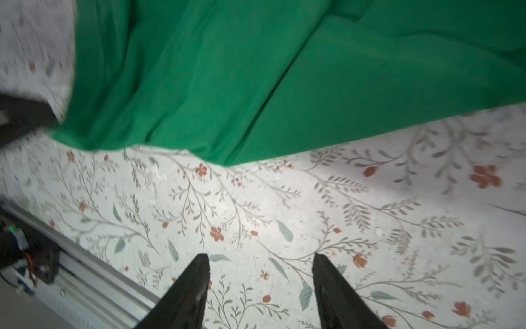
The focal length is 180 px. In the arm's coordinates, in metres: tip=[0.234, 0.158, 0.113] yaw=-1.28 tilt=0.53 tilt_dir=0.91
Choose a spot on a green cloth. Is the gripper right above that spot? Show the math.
Green cloth: at (240, 81)
Going straight down, the gripper lands at: (291, 207)
Gap right in the picture ≈ -0.050 m
Gap up in the picture ≈ 0.122 m
Picture right, in the arm's axes = (cos(yaw), sin(yaw)) = (cos(-1.28), sin(-1.28)) = (0.287, -0.958)
Picture up, in the arm's axes = (-sin(yaw), cos(yaw)) = (0.958, 0.287)
Move = gap right * picture right + gap up * picture up = -0.050 * (0.287, -0.958) + 0.122 * (0.958, 0.287) = (0.103, 0.083) m
Goal = tip + move = (0.234, 0.158) + (0.103, 0.083) = (0.337, 0.241) m
Length of the move = sqrt(0.103^2 + 0.083^2) = 0.132 m
Lined up (within 0.02 m)? 0.132 >= 0.02, so no
